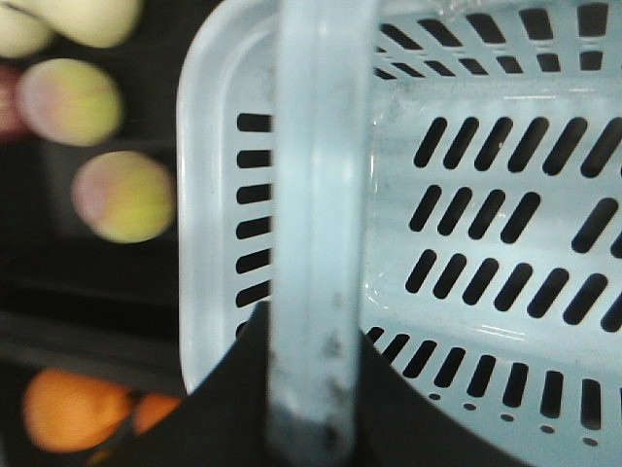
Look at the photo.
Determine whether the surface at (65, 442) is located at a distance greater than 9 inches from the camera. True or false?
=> True.
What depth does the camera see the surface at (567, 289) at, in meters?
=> 0.267
